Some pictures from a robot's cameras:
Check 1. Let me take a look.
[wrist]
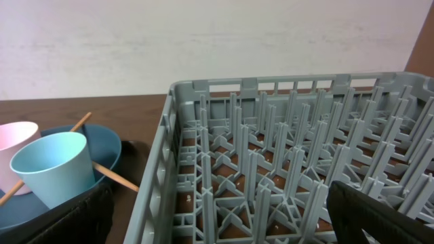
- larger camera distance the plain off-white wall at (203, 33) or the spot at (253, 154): plain off-white wall at (203, 33)
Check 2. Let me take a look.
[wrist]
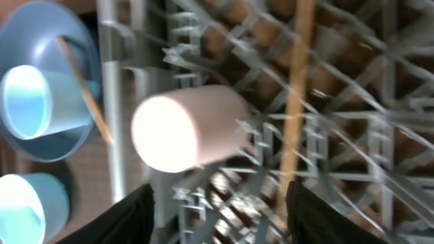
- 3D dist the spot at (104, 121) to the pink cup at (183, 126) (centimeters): 13
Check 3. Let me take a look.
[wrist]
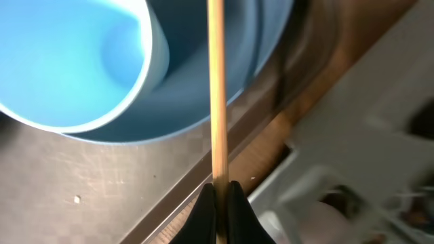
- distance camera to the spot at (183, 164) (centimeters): 18
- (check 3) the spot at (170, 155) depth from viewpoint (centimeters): 18
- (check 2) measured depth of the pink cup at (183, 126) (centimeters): 15
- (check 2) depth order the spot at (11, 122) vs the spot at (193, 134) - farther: spot at (11, 122)
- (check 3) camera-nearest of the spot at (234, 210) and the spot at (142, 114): spot at (234, 210)
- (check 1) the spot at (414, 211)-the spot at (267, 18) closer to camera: spot at (414, 211)
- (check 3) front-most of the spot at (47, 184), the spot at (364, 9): spot at (364, 9)
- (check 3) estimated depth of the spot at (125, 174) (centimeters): 19
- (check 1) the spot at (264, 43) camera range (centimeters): 55
